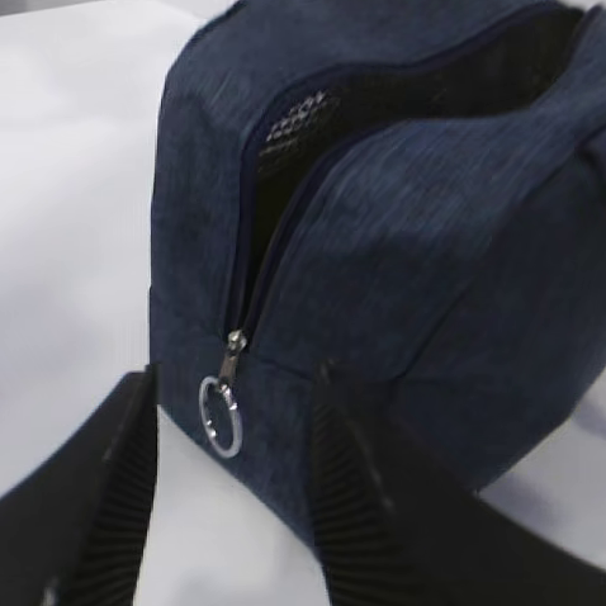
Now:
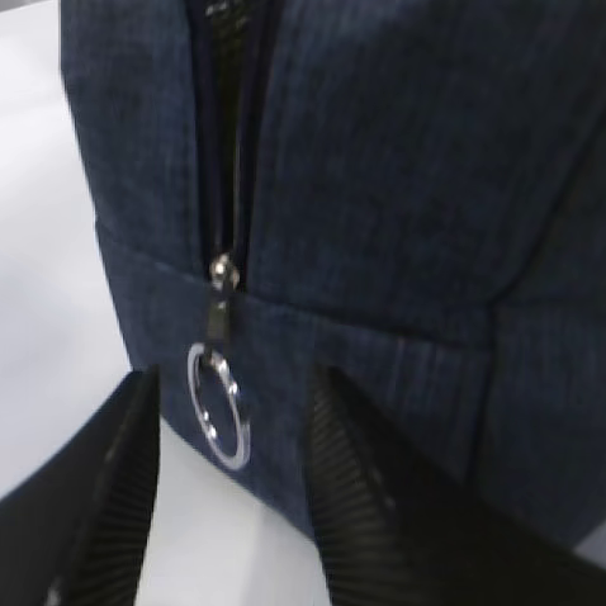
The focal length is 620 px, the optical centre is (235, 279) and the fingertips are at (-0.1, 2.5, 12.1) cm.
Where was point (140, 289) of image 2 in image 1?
[175, 339]
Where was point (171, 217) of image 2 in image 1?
[208, 301]
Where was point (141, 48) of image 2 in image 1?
[203, 210]
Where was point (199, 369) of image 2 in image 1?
[208, 392]
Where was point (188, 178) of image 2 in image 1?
[224, 283]
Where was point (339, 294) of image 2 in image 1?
[306, 365]
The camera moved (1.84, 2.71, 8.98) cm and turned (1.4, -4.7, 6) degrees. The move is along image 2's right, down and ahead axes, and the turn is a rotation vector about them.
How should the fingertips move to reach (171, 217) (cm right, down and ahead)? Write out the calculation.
In image 1: (208, 301)
Lens distortion: small
With the camera's turn undone = (208, 301) rotated by (-1.4, 4.7, -6) degrees = (262, 316)
Parallax in y = 316 − 217 = 99 px
Pixels from centre = 316 − 279 = 37 px
Depth = (focal length × move down − pixels from centre × move ahead) ÷ parallax = (620 × 2.71 − 37 × 8.98) ÷ 99 = (1680.2 − 332.26) ÷ 99 = 1347.94 ÷ 99 = 13.6 cm
Right of the camera = (x − centre x) × depth ÷ focal length = (171 − 235) × 13.6 ÷ 620 = -1.4 cm
Down from the camera = (y − centre y) × depth ÷ focal length = (217 − 279) × 13.6 ÷ 620 = -1.4 cm
Offset = (right, down, depth) − fingertips = (-1.4, -1.4, 13.6) − (-0.1, 2.5, 12.1) = (-1.3, -3.9, 1.5) cm
Would closing now pinch that exact spot? no
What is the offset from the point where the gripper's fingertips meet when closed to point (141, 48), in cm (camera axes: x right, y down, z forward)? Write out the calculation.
In image 1: (203, 210)
Lens distortion: small
With the camera's turn undone = (203, 210) rotated by (-1.4, 4.7, -6) degrees = (248, 226)
Parallax in y = 226 − 48 = 178 px
Pixels from centre = 226 − 279 = -53 px
Depth = (focal length × move down − pixels from centre × move ahead) ÷ parallax = (620 × 2.71 − (-53) × 8.98) ÷ 178 = (1680.2 − (-475.94)) ÷ 178 = 2156.14 ÷ 178 = 12.1 cm
Right of the camera = (x − centre x) × depth ÷ focal length = (141 − 235) × 12.1 ÷ 620 = -1.8 cm
Down from the camera = (y − centre y) × depth ÷ focal length = (48 − 279) × 12.1 ÷ 620 = -4.5 cm
Offset = (right, down, depth) − fingertips = (-1.8, -4.5, 12.1) − (-0.1, 2.5, 12.1) = (-1.7, -7.0, 0.0) cm
Would closing now pinch that exact spot? no
